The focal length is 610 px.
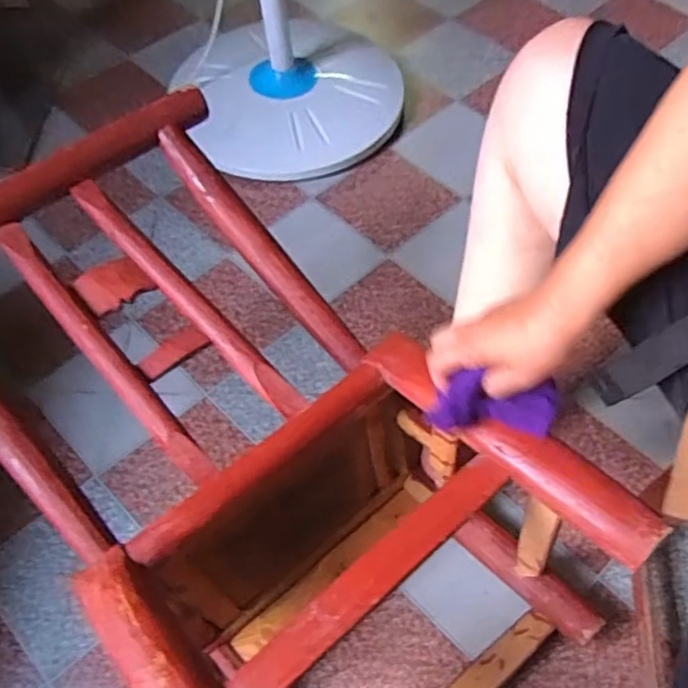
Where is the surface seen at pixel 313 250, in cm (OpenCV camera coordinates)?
(-4.6, -14.1, 105.1)

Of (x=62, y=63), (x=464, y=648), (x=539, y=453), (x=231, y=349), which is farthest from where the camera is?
(x=62, y=63)

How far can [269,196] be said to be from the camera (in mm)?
1129

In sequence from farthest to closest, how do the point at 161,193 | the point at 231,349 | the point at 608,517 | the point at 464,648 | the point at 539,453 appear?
1. the point at 161,193
2. the point at 464,648
3. the point at 231,349
4. the point at 539,453
5. the point at 608,517

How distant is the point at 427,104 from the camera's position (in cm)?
125.2

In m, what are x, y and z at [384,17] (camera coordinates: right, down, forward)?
(0.094, -0.672, 1.443)

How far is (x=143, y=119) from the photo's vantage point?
2.321ft

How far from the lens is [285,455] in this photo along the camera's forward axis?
56.1 centimetres

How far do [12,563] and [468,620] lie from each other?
57.7 centimetres

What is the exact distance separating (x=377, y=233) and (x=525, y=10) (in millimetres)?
700

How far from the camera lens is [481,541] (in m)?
0.69

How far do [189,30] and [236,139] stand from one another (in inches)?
15.66

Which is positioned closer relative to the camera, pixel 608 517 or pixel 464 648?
pixel 608 517

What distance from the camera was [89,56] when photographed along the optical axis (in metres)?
1.41

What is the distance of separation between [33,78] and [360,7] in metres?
0.69

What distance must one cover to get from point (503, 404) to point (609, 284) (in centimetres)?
13.2

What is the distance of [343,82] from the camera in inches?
48.68

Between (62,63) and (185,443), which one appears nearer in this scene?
(185,443)

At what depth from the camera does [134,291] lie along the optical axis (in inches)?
24.93

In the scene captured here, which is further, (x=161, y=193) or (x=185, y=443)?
(x=161, y=193)

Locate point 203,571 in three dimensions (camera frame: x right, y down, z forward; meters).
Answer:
(-0.136, 0.225, 0.573)

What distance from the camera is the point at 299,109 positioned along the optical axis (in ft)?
3.95

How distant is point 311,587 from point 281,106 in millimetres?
871
